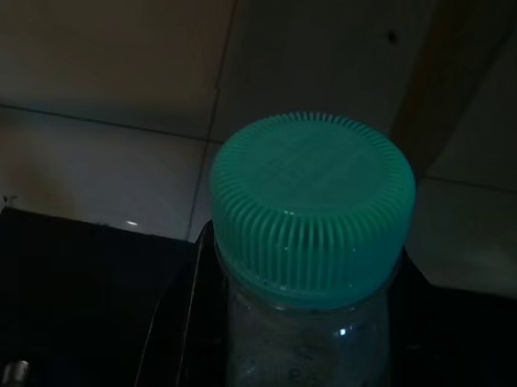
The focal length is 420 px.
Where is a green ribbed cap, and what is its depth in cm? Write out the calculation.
Location: (313, 188)
Edge pixels: (213, 210), (412, 210)
Apparent size = 412 − 213 = 199 px
True size ≈ 3.0 cm
Distance = focal length × true size ÷ apparent size = 420 × 3.0 ÷ 199 = 6.3 cm
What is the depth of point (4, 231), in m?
0.53
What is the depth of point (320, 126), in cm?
7.5
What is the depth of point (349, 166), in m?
0.07
